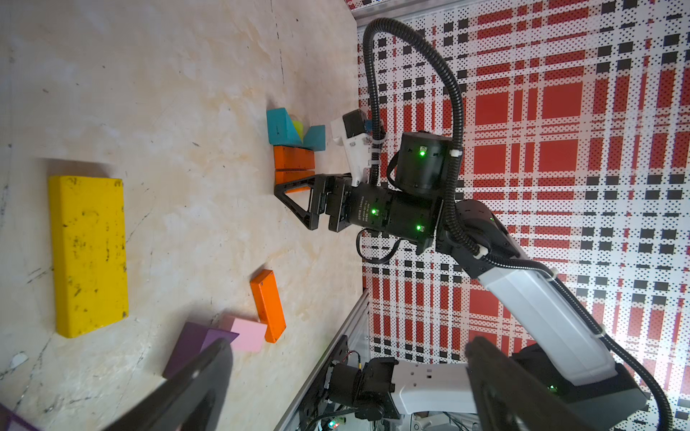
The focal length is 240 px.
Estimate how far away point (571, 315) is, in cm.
27.6
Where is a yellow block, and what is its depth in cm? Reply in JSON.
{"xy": [87, 201], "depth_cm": 14.5}
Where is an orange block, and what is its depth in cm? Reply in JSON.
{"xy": [264, 289], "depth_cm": 29.4}
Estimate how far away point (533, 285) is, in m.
0.272
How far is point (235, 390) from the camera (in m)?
0.273
